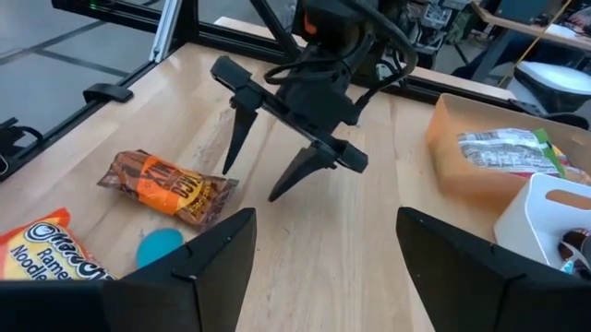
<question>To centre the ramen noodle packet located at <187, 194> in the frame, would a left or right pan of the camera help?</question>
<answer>left</answer>
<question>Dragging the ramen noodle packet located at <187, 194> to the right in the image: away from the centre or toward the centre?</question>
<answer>toward the centre</answer>
